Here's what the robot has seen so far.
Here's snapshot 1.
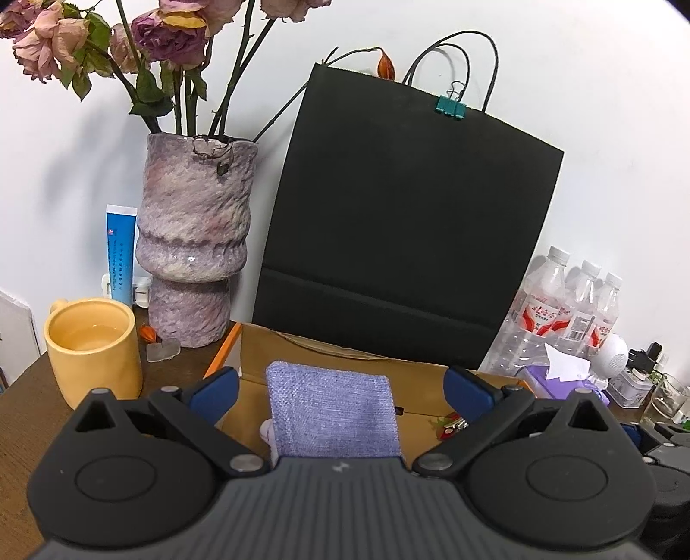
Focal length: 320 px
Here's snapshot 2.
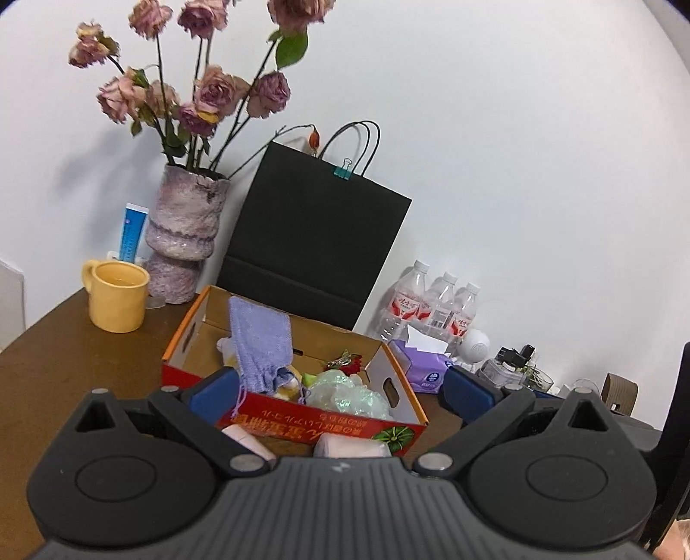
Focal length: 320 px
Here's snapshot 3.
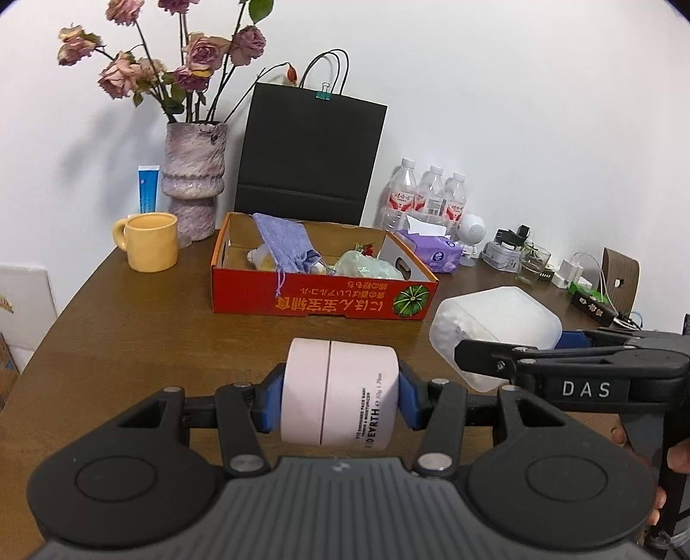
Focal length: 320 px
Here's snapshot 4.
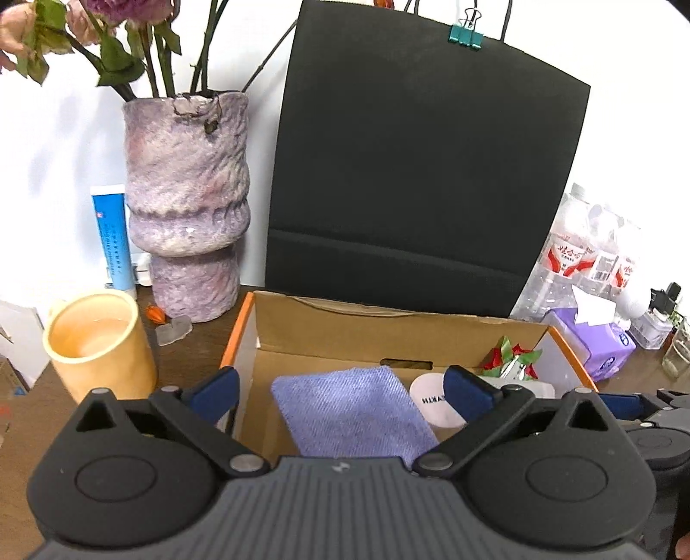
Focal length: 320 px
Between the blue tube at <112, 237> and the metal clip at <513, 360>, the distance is 454 mm.
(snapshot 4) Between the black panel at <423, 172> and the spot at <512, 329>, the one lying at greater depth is the spot at <512, 329>.
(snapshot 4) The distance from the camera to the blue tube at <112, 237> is 289 mm.
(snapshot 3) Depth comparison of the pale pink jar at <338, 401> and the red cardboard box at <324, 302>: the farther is the red cardboard box.
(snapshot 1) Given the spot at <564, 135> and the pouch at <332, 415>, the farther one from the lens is the spot at <564, 135>.
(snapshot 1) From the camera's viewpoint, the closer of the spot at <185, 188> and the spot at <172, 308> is the spot at <185, 188>.
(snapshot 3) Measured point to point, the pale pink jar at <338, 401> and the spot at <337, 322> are 333 mm apart.
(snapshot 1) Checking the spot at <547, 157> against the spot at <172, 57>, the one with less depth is the spot at <172, 57>.
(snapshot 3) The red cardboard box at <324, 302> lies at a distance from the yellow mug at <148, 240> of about 296 mm.
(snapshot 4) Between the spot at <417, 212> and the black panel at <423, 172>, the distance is 34 mm.
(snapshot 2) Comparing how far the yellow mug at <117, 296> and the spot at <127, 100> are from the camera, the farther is the yellow mug at <117, 296>.
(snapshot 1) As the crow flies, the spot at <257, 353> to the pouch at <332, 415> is 137 mm.
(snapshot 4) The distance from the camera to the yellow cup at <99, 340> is 240 mm.
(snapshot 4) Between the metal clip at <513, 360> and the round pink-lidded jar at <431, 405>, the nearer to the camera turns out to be the round pink-lidded jar.
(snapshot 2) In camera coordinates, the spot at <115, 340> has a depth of 369 mm.
